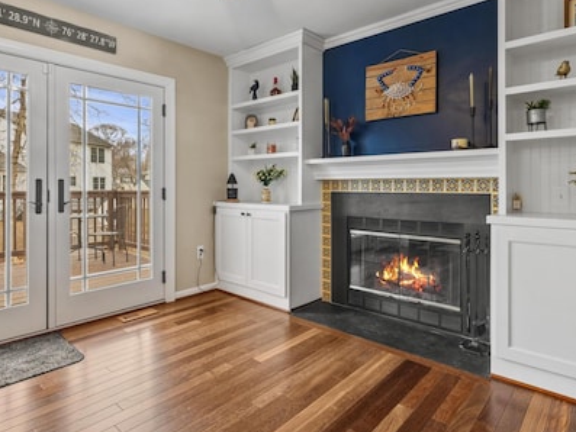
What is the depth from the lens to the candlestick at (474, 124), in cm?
282.8
